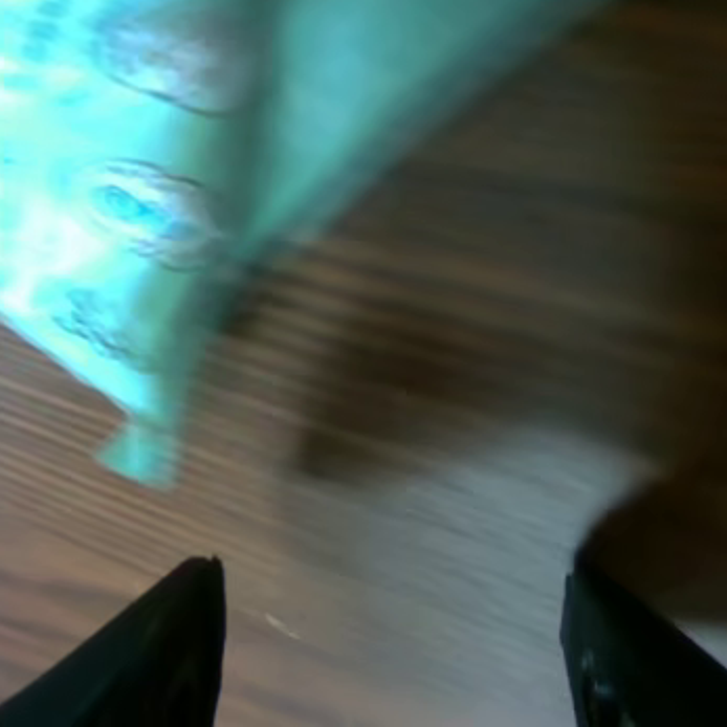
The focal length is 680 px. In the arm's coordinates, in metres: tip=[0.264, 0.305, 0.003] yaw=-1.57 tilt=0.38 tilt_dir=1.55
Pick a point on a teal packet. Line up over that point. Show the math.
Teal packet: at (177, 122)
Spot straight below the gripper: (428, 543)
Error right in the picture ≈ -0.032 m
Error up in the picture ≈ 0.062 m
Picture right, in the arm's axes = (cos(yaw), sin(yaw)) = (cos(-1.57), sin(-1.57)) = (0.001, -1.000)
Picture up, in the arm's axes = (-sin(yaw), cos(yaw)) = (1.000, 0.001)
Move = error right · picture right + error up · picture up = -0.032 · (0.001, -1.000) + 0.062 · (1.000, 0.001) = (0.062, 0.032) m
Target = tip + move = (0.264, 0.305) + (0.062, 0.032) = (0.326, 0.337) m
Distance to move = √(0.062² + 0.032²) = 0.070 m
Lined up before the move (within 0.02 m)? 0.070 ≥ 0.02, so no
